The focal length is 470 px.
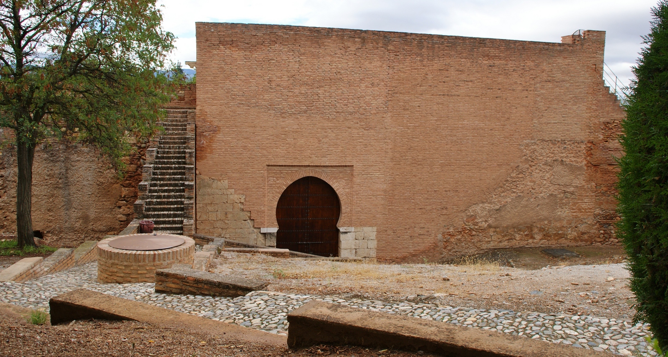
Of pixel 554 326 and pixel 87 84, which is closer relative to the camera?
pixel 554 326

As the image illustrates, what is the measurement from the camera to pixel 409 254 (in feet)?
46.9

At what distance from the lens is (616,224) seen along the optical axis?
11.6 ft

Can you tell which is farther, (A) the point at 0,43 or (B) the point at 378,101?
(B) the point at 378,101

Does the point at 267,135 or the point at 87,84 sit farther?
the point at 267,135

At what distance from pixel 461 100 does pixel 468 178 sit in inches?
93.2

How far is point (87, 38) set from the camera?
9.05m

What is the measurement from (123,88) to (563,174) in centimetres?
1299

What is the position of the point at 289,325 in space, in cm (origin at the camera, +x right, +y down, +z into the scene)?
(-35, 116, 376)

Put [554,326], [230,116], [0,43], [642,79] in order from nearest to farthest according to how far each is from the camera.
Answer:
[642,79] < [554,326] < [0,43] < [230,116]

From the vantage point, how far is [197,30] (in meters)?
12.8

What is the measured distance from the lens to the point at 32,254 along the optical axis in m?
9.45

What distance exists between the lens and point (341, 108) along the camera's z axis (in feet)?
44.4

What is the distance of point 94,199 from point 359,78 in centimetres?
820

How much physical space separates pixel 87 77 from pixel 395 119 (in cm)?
802

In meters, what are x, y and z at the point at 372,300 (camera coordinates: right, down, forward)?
(0.46, 1.48, 5.73)

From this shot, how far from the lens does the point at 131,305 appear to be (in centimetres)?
449

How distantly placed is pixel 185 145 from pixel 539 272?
30.3 ft

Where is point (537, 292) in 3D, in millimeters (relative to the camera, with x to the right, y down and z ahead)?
(2792, 1567, 6504)

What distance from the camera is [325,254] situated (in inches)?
552

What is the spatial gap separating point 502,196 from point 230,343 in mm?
12519

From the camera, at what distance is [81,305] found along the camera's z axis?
432 cm

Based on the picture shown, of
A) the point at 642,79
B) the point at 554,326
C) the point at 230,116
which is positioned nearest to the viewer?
the point at 642,79
